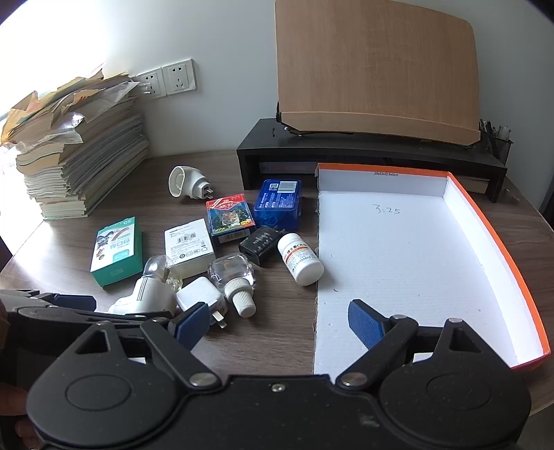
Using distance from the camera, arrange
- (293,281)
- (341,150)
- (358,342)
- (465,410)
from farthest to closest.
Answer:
(341,150)
(293,281)
(358,342)
(465,410)

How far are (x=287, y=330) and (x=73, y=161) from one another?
500mm

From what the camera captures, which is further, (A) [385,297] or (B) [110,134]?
(B) [110,134]

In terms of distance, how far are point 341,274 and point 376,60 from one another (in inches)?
14.42

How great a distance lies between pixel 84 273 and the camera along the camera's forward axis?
31.1 cm

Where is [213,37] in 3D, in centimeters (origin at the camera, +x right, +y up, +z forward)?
(-14.6, 46.3, 43.3)

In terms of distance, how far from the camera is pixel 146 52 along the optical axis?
454 millimetres

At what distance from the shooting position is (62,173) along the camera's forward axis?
356mm

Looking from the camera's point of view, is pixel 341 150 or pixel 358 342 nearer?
pixel 358 342

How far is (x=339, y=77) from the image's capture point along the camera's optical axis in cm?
36.6

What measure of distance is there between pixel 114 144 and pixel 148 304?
48.8 cm

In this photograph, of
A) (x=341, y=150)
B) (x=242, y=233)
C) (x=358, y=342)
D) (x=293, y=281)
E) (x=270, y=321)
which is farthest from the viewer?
(x=341, y=150)

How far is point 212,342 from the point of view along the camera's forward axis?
0.229 metres

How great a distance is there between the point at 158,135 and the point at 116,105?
165 millimetres

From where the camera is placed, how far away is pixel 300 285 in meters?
0.274

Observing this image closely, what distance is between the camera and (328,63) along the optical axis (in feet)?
1.175

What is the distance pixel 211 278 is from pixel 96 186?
1.330 feet

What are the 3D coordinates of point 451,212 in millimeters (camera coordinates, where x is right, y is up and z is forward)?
(277, 47, 344)

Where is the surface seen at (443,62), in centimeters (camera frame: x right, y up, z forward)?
(29.8, 32.6, 30.9)

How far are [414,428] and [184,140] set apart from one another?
70.7cm

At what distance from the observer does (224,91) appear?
0.521m

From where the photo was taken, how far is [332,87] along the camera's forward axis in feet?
1.235

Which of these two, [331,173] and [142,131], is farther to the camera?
[142,131]
